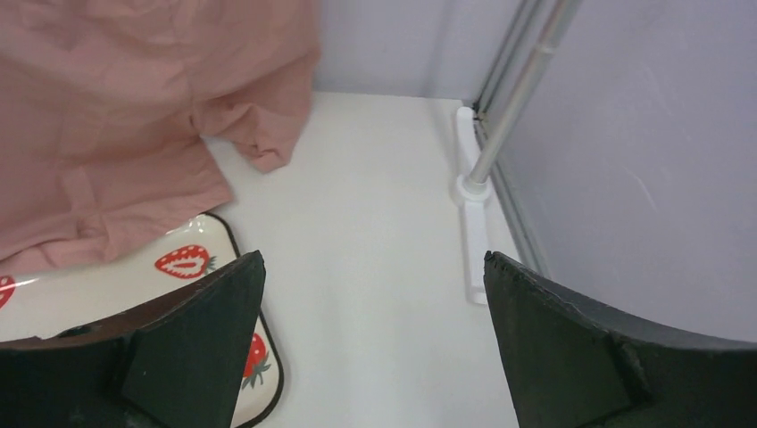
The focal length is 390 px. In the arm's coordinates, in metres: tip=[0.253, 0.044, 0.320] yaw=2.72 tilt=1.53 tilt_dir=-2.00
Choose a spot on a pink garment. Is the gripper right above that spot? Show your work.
Pink garment: at (132, 75)
Spot straight below the gripper: (331, 408)
Offset right in the picture ≈ -0.223 m
Offset up in the picture ≈ 0.262 m
Picture right, in the arm's axes = (cos(yaw), sin(yaw)) = (cos(2.72), sin(2.72)) = (-0.912, 0.409)
Picture up, in the arm's axes = (-sin(yaw), cos(yaw)) = (-0.409, -0.912)
Move = offset right · picture right + offset up · picture up = -0.223 · (-0.912, 0.409) + 0.262 · (-0.409, -0.912) = (0.096, -0.330) m
Goal = tip + move = (0.253, 0.044) + (0.096, -0.330) = (0.349, -0.286) m
Distance to move = √(0.096² + (-0.330)²) = 0.344 m
Lined up (within 0.02 m)? 0.344 ≥ 0.02, so no
